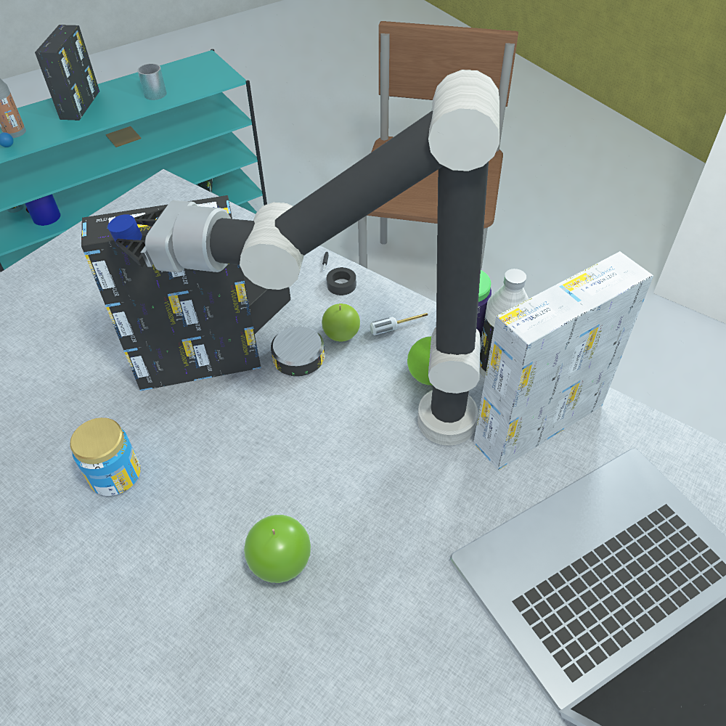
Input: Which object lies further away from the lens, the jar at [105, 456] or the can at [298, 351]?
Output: The can.
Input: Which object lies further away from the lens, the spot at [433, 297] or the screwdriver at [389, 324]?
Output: The spot at [433, 297].
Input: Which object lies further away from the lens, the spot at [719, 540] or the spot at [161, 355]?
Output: The spot at [161, 355].
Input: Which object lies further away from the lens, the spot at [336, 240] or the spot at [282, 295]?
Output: The spot at [336, 240].
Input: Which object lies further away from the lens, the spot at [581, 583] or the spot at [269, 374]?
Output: The spot at [269, 374].
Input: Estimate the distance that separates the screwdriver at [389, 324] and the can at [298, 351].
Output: 163 millimetres.
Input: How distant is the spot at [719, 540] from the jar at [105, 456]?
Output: 809 millimetres.
